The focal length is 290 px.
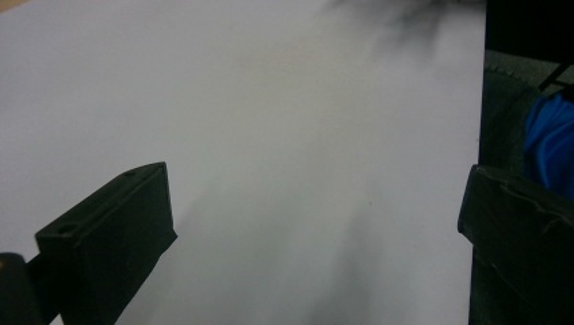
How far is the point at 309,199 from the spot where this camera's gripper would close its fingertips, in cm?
7.8

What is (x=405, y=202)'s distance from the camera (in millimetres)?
190

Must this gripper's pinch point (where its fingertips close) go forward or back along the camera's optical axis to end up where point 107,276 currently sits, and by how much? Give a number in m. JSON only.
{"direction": "back", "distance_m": 0.050}

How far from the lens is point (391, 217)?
0.18 metres

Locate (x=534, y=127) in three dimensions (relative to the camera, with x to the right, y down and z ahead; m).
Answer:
(0.235, -0.033, 0.277)

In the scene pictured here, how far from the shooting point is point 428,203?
189 millimetres

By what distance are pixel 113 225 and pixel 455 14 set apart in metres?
0.41

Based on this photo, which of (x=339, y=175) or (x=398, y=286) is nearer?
(x=398, y=286)

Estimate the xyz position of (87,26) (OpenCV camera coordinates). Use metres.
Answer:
(-0.218, -0.149, 0.318)

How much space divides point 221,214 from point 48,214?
0.11 metres

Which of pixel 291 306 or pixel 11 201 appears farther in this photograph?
pixel 11 201

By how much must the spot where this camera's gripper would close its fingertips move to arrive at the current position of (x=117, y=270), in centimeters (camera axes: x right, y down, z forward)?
(-4.8, 1.7, -4.7)

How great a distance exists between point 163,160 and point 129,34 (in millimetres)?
186

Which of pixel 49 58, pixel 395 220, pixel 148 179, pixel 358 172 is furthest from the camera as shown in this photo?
pixel 49 58

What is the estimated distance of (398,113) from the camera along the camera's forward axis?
24.1 centimetres

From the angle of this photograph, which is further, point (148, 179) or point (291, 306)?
point (291, 306)

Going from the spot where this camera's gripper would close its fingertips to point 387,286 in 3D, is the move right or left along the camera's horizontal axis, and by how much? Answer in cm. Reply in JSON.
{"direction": "right", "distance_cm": 4.5}

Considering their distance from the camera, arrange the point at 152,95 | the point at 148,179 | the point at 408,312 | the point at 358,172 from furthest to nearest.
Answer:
the point at 152,95, the point at 358,172, the point at 408,312, the point at 148,179

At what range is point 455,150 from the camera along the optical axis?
0.710 ft

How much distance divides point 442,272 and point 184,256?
0.473ft

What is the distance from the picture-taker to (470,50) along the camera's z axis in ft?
0.97

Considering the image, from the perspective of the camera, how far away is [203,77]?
26.6 centimetres

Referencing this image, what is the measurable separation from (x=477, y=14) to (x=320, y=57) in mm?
211

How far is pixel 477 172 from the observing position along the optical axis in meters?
0.08

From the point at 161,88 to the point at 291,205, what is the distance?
161 millimetres

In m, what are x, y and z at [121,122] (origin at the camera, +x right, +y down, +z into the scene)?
(-0.131, -0.032, 0.230)

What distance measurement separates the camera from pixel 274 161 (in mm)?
208
